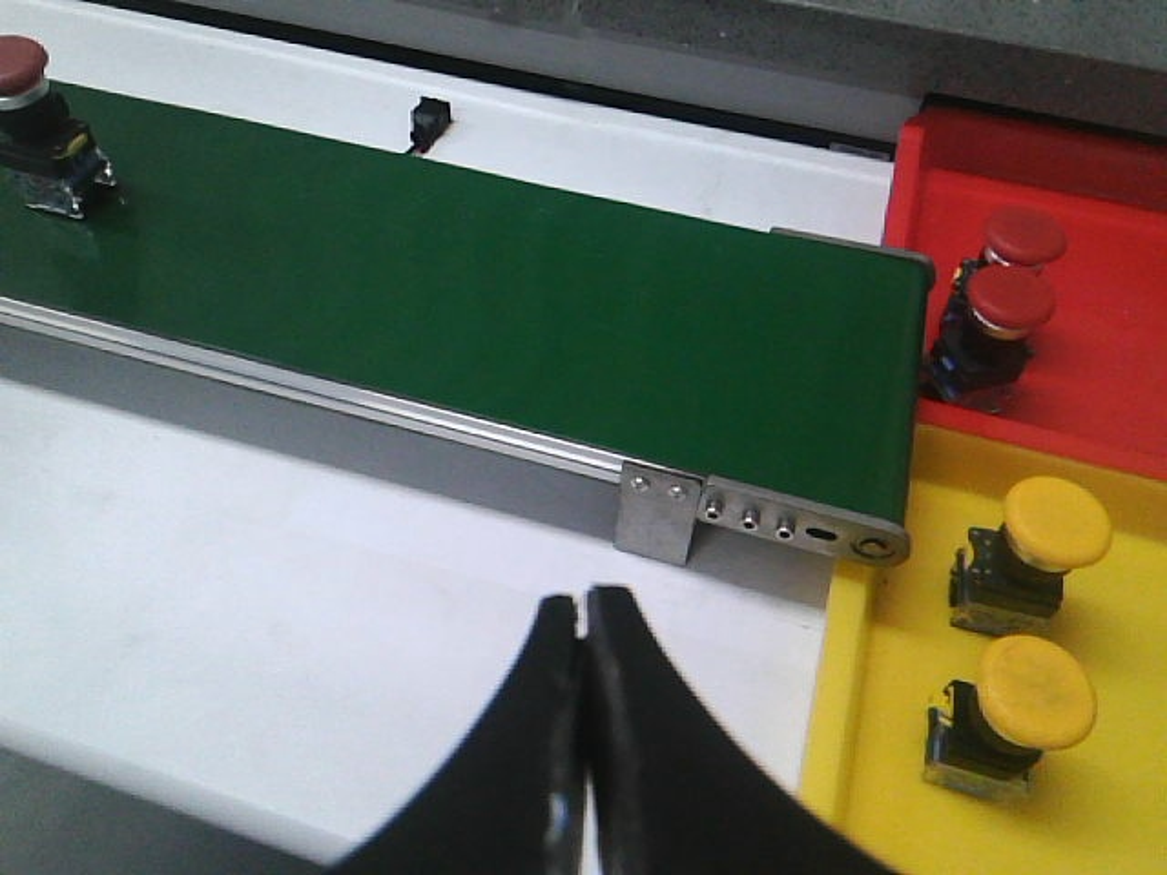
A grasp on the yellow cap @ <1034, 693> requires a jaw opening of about 3.6 cm.
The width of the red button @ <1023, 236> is 3.5 cm.
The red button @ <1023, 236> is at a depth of 42.3 cm.
